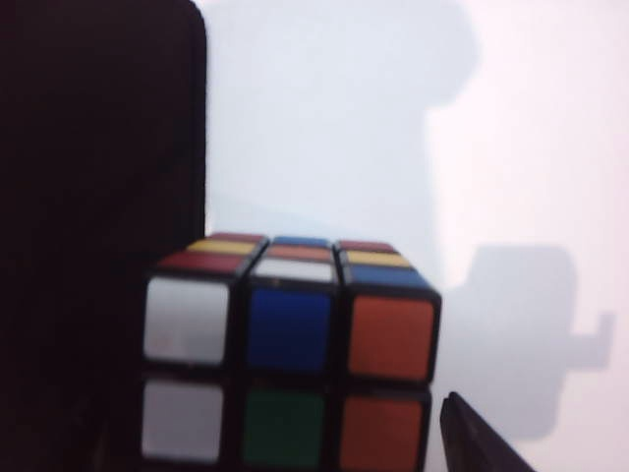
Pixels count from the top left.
The left/right displacement of the cube at (289, 354) relative to the tool tip is 0.003 meters to the right.
Pointing the TCP at the cube at (289, 354) means moving it in the image up.
